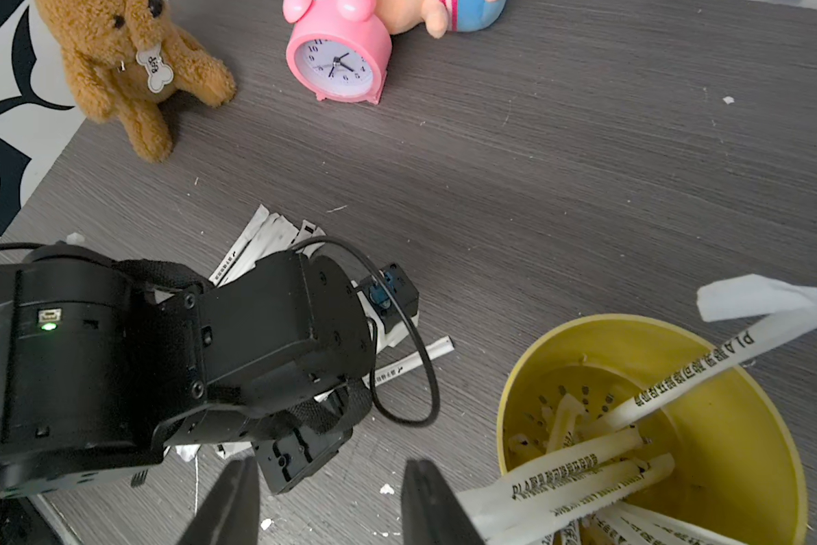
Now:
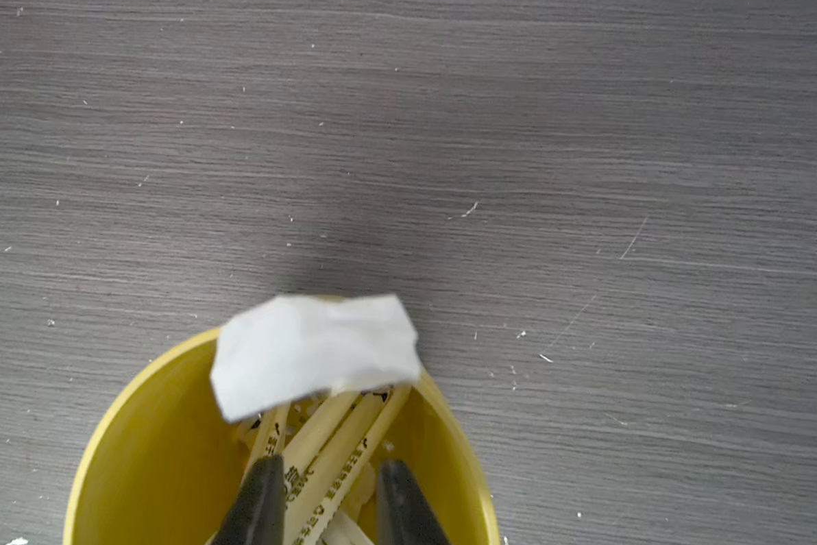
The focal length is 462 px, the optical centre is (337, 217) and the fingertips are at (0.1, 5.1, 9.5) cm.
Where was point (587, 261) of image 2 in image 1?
out of view
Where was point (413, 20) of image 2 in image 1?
[721, 208]
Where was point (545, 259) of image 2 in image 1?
out of view
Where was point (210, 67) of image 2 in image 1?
[543, 192]
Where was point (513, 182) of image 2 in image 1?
[795, 357]
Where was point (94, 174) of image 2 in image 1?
[438, 231]
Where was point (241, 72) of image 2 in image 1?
[566, 201]
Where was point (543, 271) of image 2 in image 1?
[816, 445]
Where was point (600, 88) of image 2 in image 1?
out of view
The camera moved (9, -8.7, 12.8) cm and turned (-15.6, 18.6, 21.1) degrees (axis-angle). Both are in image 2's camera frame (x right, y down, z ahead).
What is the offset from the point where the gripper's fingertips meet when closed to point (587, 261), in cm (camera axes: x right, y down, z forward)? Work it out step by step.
In image 1: out of view, so can't triangulate
Depth by eye ≈ 26.5 cm
Right of the camera = (x - centre x) * depth / focal length = (587 - 337) * 26.5 / 462 = 14.3 cm
Down from the camera = (y - centre y) * depth / focal length = (261 - 217) * 26.5 / 462 = 2.5 cm
Offset = (right, down, depth) - fingertips = (14.3, 2.5, 26.5) - (0.1, 5.1, 9.5) = (14.2, -2.6, 17.0) cm
Between the fingers? no
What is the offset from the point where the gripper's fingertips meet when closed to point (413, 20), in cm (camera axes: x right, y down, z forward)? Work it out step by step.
In image 1: (721, 208)
Lens distortion: small
Without the rotation = (721, 208) rotated by (15.6, -18.6, -21.1) degrees = (490, -7)
Parallax in x = 490 - 413 = 77 px
Pixels from centre = 490 - 337 = 153 px
Depth = (focal length * move right - pixels from centre * move ahead) / parallax = (462 * 9 - 153 * 12.8) / 77 = (4158 - 1958.4) / 77 = 2199.6 / 77 = 28.6 cm
Right of the camera ≈ 4.7 cm
Down from the camera ≈ -11.4 cm
Offset = (right, down, depth) - fingertips = (4.7, -11.4, 28.6) - (0.1, 5.1, 9.5) = (4.6, -16.5, 19.1) cm
Between the fingers? no
